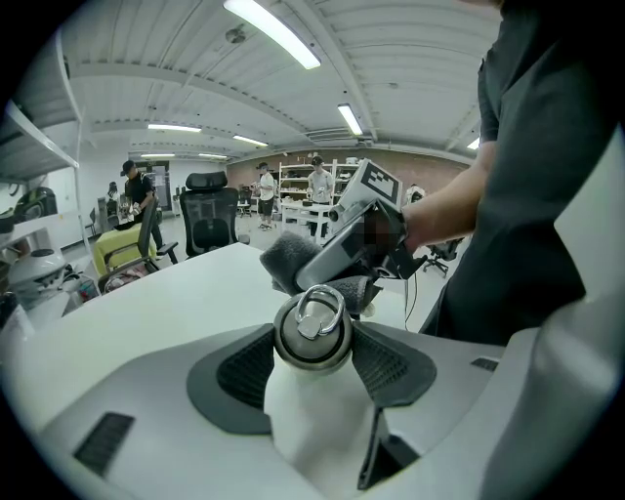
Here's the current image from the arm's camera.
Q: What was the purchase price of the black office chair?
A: The price of the chair cannot be determined from the photo.
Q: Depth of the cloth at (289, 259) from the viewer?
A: Close to 0.15 metres.
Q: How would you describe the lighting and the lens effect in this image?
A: The room is lit by bright overhead lights, and the view shows strong fisheye distortion with dark corners.
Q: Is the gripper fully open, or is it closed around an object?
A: Closed around an object.
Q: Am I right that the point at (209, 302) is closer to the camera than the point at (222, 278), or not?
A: yes
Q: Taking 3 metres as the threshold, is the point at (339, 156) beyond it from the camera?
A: yes
